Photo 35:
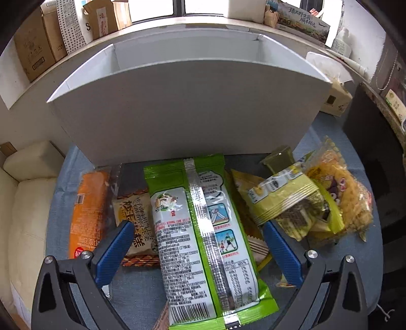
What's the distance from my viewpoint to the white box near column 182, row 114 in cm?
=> approximately 12.9 cm
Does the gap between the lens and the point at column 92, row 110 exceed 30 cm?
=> no
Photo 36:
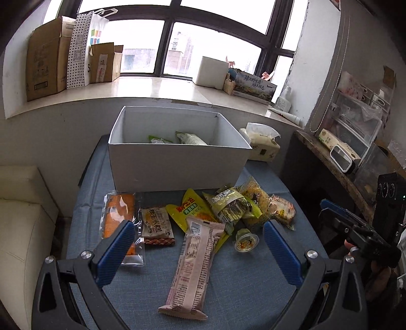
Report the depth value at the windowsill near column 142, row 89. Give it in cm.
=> approximately 50.1 cm
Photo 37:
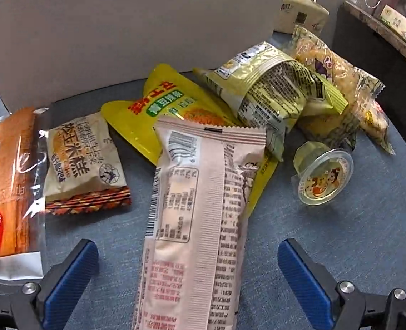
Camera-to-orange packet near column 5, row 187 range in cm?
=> approximately 10.1 cm
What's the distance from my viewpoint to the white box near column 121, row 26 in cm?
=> approximately 14.3 cm
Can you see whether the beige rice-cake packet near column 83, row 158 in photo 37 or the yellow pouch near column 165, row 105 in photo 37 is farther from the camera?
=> the yellow pouch
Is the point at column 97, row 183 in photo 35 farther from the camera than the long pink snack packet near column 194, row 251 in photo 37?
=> yes
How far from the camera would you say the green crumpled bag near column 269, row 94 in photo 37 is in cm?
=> approximately 13.5 cm
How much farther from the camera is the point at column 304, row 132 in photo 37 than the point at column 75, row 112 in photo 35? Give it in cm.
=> 7.6 cm
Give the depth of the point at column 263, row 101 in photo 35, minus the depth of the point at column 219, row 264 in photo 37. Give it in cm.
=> 3.2 cm
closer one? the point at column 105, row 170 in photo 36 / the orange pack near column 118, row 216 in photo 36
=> the orange pack near column 118, row 216 in photo 36
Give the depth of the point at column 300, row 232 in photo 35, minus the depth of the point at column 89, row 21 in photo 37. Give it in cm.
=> -2.2 cm
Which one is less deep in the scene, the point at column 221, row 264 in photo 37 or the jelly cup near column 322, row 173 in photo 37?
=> the point at column 221, row 264 in photo 37
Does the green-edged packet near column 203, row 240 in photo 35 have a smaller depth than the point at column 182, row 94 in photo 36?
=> yes
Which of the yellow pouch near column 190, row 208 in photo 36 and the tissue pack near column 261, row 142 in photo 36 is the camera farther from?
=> the tissue pack
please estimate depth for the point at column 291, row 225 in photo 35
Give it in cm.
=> approximately 10.5 cm
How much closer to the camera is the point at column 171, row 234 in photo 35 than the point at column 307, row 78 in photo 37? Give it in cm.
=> 3.3 cm
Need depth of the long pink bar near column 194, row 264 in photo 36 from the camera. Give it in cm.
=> approximately 20.4 cm
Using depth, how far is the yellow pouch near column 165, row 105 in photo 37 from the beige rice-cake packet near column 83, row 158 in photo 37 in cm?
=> approximately 6.5 cm
